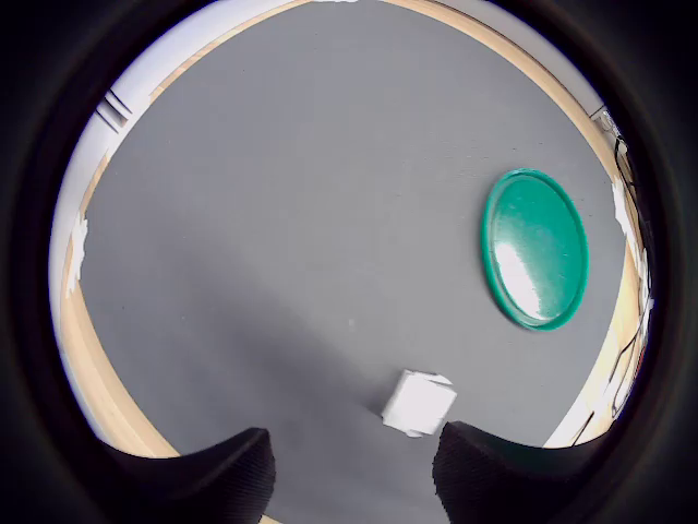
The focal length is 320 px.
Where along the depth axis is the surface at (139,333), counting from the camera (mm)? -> 125 millimetres
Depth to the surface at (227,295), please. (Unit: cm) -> 12.7 centimetres
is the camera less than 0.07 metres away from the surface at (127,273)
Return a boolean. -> False
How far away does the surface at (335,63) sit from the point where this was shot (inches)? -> 5.6 inches
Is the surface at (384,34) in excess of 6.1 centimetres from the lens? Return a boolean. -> True
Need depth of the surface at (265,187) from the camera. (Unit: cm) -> 13.2 centimetres
